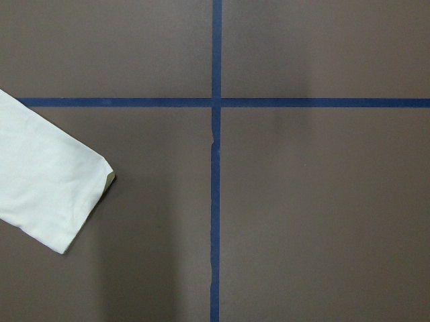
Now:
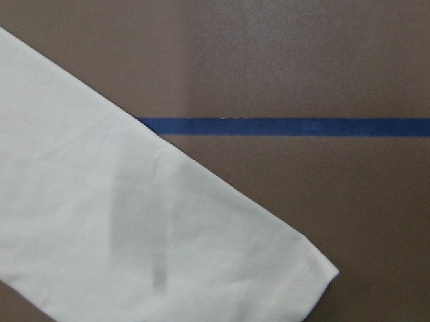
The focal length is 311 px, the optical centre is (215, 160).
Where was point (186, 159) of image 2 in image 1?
[43, 120]
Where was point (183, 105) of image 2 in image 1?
[40, 91]
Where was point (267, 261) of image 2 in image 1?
[85, 170]
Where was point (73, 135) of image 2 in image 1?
out of view
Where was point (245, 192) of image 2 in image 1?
[74, 136]
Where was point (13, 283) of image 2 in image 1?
out of view
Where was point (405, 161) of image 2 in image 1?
[151, 119]
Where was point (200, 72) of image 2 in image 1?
[49, 73]
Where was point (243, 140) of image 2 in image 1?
[72, 109]
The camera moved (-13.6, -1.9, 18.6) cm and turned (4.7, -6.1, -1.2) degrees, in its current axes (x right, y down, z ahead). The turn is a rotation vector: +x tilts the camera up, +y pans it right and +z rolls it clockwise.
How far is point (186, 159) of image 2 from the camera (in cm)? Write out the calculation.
In image 1: (43, 120)
Lens distortion: small
Corrected for the turn = (43, 120) rotated by (-4.7, 6.1, 1.2) degrees = (86, 144)
Shift in x = 86 − 186 = -100 px
Pixels from centre = 86 − 215 = -129 px
Depth = (focal length × move right − pixels from centre × move ahead) / shift = (311 × (-13.6) − (-129) × 18.6) / (-100) = (-4229.6 − (-2399.4)) / (-100) = -1830.2 / (-100) = 18.3 cm
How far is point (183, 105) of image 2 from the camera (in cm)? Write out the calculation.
In image 1: (40, 91)
Lens distortion: small
Corrected for the turn = (40, 91) rotated by (-4.7, 6.1, 1.2) degrees = (85, 117)
Shift in x = 85 − 183 = -98 px
Pixels from centre = 85 − 215 = -130 px
Depth = (focal length × move right − pixels from centre × move ahead) / shift = (311 × (-13.6) − (-130) × 18.6) / (-98) = (-4229.6 − (-2418)) / (-98) = -1811.6 / (-98) = 18.5 cm
